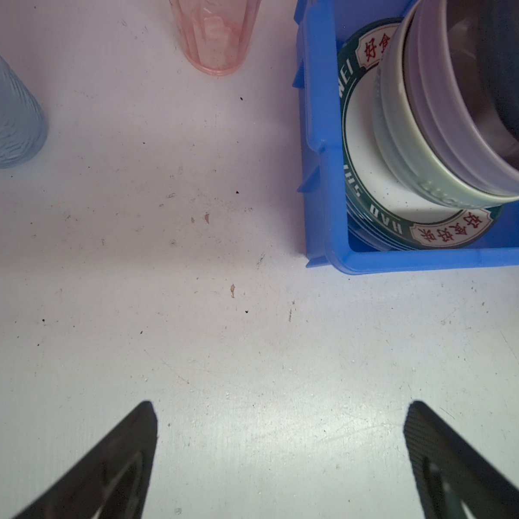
Q: The green bowl at pixel (399, 135) moves left: farther from gripper? Return JSON.
A: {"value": false}
Q: Which lateral direction should the end effector move to line up with the lavender bowl at pixel (444, 113)? Return JSON.
A: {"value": "right"}
Q: With a forward move of 10 in, do the fingertips end up beyond where they'd be level with the green bowl at pixel (399, 135)? Return JSON.
A: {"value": true}
